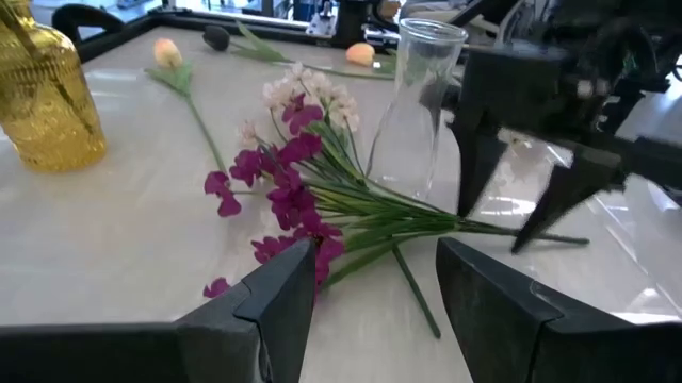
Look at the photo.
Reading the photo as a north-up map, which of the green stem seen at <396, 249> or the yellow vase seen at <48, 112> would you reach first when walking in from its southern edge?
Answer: The green stem
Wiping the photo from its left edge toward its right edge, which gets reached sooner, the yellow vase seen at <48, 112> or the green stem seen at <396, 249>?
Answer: The yellow vase
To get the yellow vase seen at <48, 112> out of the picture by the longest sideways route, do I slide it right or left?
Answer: Right
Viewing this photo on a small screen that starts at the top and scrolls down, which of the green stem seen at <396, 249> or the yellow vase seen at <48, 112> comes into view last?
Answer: The green stem
